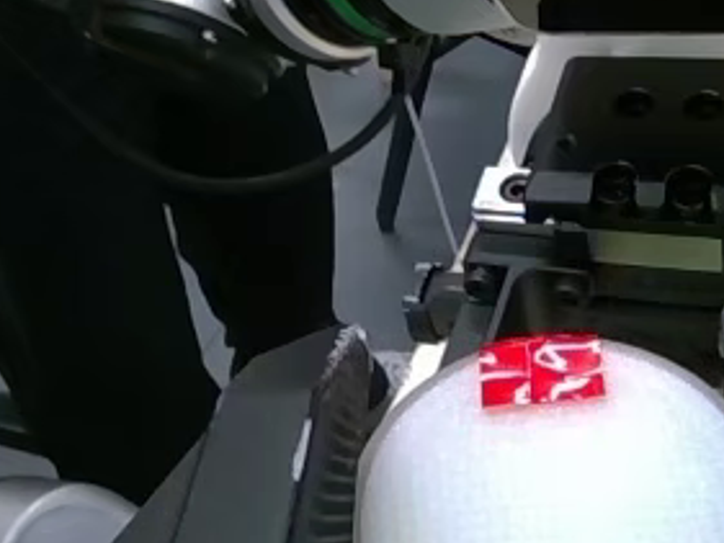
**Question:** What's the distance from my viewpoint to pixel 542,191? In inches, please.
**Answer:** 5.7

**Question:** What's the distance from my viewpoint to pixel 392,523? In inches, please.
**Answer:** 3.3

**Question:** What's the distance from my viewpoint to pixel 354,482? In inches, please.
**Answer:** 3.6

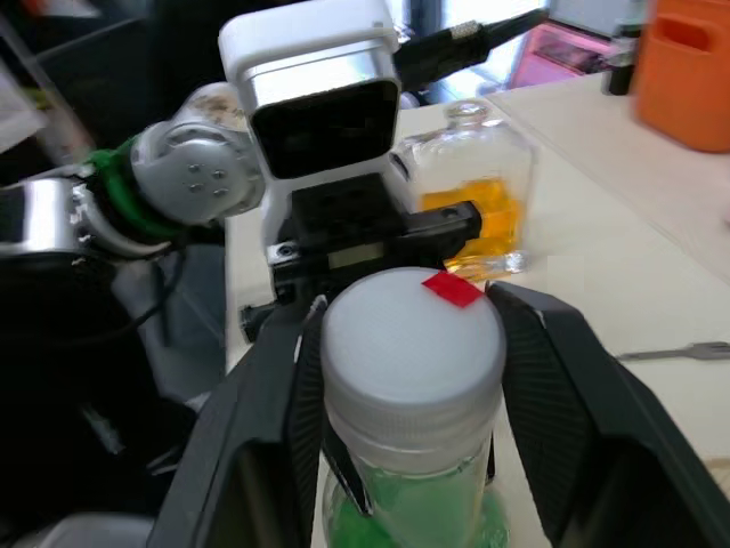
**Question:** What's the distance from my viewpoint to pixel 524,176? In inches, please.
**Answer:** 12.5

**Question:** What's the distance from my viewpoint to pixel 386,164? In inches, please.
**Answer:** 6.1

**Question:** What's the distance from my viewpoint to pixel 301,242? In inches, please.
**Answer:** 5.6

